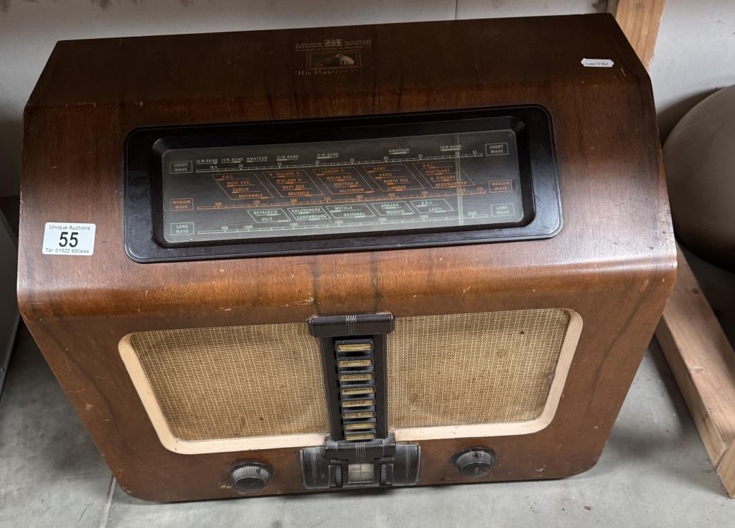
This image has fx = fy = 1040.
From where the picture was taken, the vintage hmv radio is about 0.822 meters away.
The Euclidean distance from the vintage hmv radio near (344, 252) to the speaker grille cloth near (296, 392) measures 0.172 meters.
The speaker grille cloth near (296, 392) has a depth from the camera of 0.932 meters.
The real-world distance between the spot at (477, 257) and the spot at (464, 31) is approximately 0.206 meters.
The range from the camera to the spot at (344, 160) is 0.839 meters.
